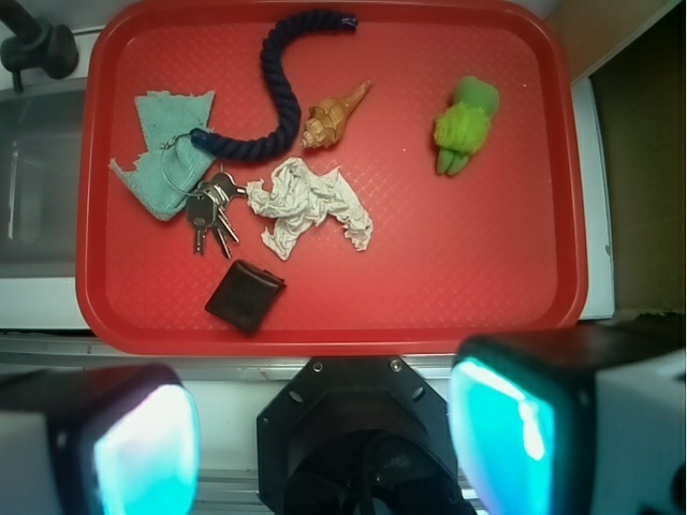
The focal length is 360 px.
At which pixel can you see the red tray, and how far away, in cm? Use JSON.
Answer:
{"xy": [514, 291], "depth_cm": 28.2}

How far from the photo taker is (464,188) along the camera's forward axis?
0.941ft

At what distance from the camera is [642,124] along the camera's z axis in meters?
0.254

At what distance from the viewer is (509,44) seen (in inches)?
11.69

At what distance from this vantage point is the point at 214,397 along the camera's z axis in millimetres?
272

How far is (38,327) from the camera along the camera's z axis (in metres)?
0.273

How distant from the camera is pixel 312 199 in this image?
26.5 cm

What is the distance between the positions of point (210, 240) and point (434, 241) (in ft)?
0.582

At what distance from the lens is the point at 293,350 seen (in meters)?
0.263

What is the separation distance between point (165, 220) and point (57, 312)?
0.119m

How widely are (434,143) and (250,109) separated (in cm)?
15.3

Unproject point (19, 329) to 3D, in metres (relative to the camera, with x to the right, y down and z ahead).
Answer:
(-0.254, 0.056, 0.273)

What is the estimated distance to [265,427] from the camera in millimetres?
256

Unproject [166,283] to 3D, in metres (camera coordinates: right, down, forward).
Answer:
(-0.125, 0.017, 0.275)

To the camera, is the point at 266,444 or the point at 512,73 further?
the point at 512,73

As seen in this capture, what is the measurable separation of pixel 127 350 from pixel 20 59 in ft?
0.841
